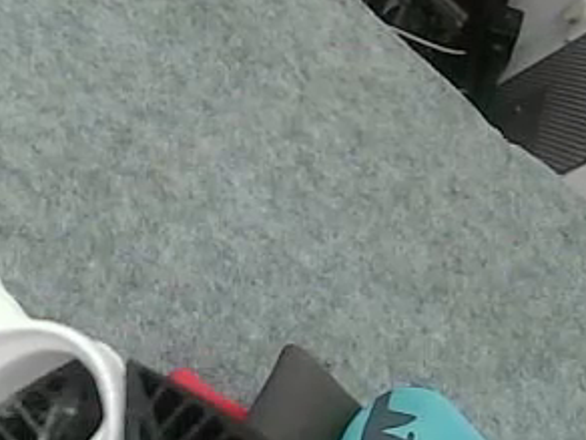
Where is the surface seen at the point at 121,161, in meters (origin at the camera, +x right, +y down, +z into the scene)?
(-0.057, -0.019, 0.298)

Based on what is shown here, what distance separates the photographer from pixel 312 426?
25.9 cm

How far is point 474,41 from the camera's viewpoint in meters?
1.572

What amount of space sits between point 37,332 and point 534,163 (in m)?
0.333

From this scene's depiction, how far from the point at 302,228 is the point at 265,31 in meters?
0.084

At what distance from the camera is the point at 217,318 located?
0.970ft

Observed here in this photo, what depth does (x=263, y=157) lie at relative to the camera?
33.7 cm

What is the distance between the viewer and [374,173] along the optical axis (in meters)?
0.369

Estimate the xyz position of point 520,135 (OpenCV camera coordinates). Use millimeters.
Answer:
(315, -116, 1341)

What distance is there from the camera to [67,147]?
28.8cm

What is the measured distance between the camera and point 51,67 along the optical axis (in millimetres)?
297

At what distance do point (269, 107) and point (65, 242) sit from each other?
4.29 inches

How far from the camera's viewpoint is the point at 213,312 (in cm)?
29.6

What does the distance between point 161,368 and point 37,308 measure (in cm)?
4.3

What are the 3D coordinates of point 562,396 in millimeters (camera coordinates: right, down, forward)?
(107, 71, 381)

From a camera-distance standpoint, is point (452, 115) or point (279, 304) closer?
point (279, 304)

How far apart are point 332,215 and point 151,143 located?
0.077 metres

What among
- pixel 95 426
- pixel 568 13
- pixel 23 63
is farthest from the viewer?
pixel 568 13

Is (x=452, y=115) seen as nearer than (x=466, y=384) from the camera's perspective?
No

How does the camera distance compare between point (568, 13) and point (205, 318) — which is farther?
point (568, 13)

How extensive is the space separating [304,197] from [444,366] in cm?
8.2

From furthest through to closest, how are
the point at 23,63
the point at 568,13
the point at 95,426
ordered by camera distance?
the point at 568,13, the point at 23,63, the point at 95,426

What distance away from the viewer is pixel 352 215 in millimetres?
352
